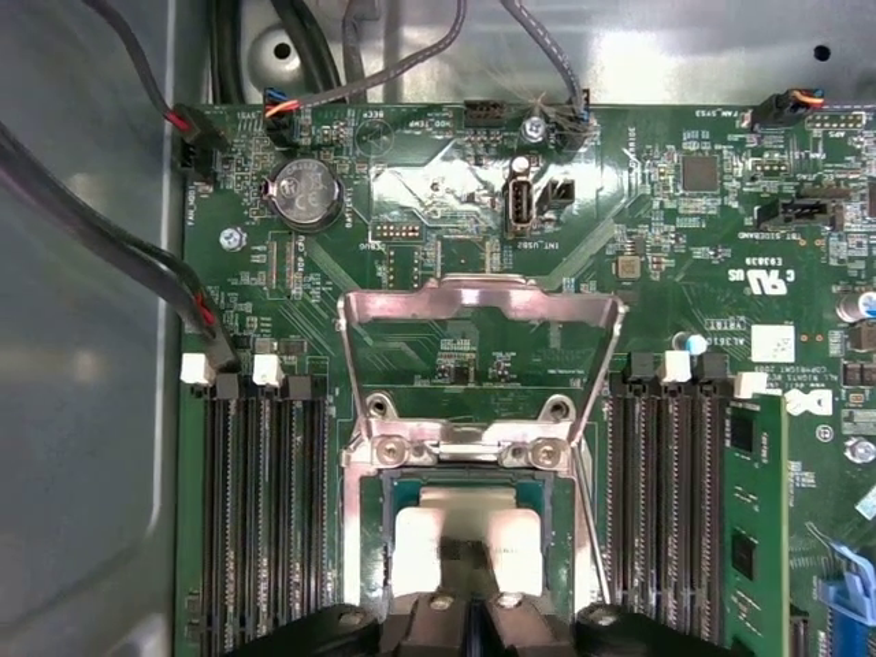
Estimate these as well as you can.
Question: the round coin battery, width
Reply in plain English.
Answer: Best guess: 0.9 inches.

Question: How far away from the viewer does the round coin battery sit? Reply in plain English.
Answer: Depth: 6.5 inches.

